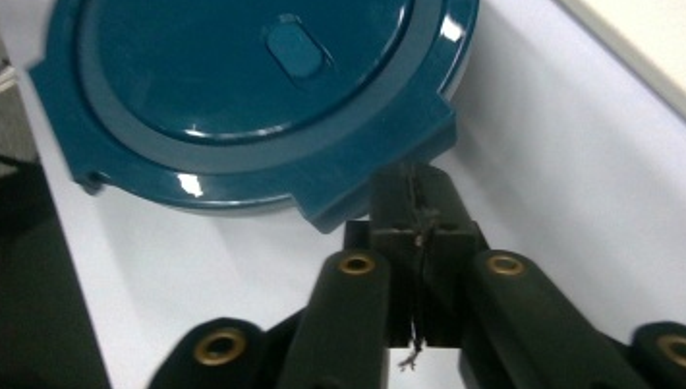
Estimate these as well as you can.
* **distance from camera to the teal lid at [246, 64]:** 127 millimeters
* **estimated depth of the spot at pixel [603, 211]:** 160 millimeters
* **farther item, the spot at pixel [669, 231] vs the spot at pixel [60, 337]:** The spot at pixel [60, 337]
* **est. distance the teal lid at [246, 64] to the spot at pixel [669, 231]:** 165 millimeters
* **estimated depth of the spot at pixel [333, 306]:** 63 millimeters
